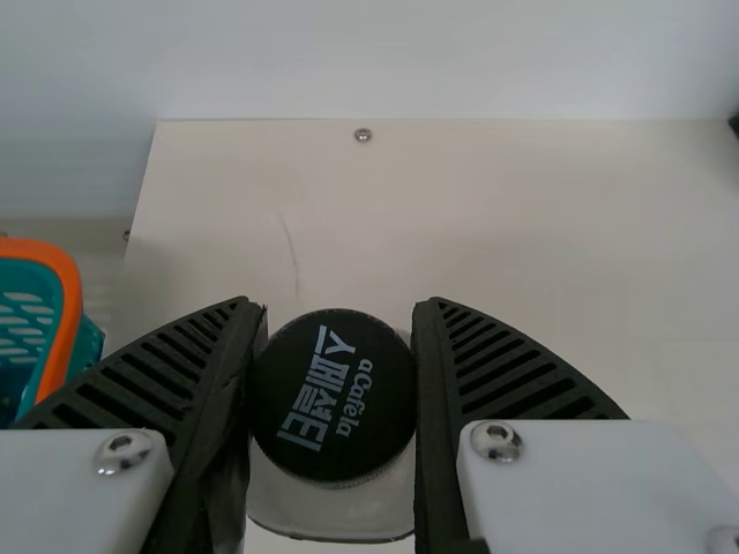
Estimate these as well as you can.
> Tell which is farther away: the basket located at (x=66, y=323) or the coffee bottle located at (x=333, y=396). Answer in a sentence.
I'd go with the basket.
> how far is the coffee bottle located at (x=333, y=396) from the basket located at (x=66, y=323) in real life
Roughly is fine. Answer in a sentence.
They're about 195mm apart.
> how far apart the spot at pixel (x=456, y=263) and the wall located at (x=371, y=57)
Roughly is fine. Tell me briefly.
Best guess: 161mm.
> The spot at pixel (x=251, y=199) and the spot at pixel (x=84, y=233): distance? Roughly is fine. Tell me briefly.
Approximately 259mm.
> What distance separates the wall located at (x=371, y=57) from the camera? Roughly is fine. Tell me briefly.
Approximately 324mm.
